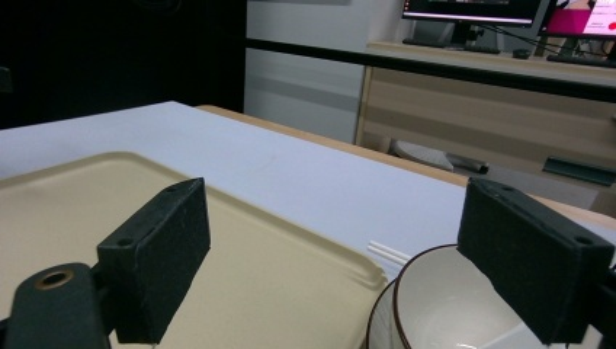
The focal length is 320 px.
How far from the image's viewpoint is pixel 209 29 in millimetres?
1252

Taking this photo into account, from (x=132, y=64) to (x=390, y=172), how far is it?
971 millimetres

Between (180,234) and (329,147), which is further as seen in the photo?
(329,147)

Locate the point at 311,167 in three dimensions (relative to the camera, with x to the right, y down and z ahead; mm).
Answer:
(7, -10, 433)

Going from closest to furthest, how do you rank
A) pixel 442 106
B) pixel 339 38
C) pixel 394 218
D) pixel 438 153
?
pixel 394 218 → pixel 442 106 → pixel 339 38 → pixel 438 153

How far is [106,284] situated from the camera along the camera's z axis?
0.062 m

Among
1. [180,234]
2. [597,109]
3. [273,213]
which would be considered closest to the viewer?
[180,234]

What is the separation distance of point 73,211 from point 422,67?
0.985m

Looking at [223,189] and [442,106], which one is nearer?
[223,189]

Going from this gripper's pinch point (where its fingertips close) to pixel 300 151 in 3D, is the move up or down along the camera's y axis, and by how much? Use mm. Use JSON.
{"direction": "up", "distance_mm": 44}

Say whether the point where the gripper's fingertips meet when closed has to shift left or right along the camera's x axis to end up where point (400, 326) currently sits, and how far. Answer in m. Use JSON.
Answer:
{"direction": "right", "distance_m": 0.030}

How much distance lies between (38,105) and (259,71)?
3.296ft

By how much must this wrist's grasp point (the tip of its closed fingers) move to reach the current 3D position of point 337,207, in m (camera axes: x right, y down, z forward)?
(0.025, 0.027, 0.234)

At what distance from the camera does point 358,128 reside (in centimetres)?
151.3

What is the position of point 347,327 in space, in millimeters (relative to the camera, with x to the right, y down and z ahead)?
(27, 99, 205)

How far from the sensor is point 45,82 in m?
0.842

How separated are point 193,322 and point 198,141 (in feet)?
1.104

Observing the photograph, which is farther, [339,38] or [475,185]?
[339,38]

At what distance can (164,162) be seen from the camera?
1.345ft

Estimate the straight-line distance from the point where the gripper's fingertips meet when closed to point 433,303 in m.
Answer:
0.105

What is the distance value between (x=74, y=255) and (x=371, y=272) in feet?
0.764

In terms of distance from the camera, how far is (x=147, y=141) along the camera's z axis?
1.542 feet

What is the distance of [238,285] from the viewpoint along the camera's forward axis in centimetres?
23.1

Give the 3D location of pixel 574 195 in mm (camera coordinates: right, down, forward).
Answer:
(1256, 95, 1466)

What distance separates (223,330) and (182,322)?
2.7 cm

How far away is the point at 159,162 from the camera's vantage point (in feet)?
1.356

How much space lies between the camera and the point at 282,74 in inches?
62.47
